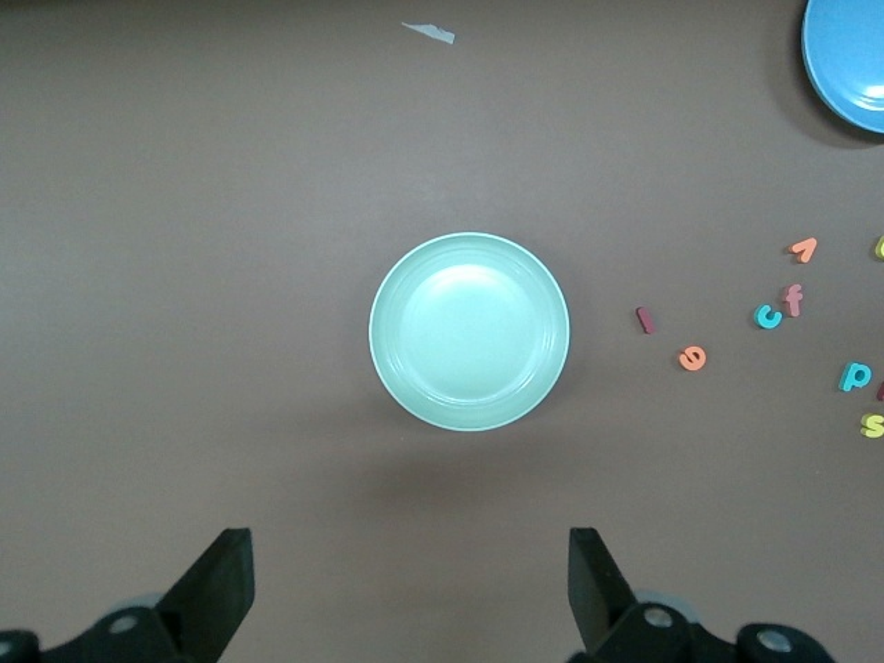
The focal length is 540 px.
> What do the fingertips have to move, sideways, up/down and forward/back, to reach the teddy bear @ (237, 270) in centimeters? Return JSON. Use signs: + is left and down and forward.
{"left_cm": null, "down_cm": null, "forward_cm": null}
> Where in the image do you see a green plate, and how far from the camera (in centimeters)? Return JSON.
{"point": [470, 332], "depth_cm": 54.8}
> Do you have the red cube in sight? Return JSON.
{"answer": false}
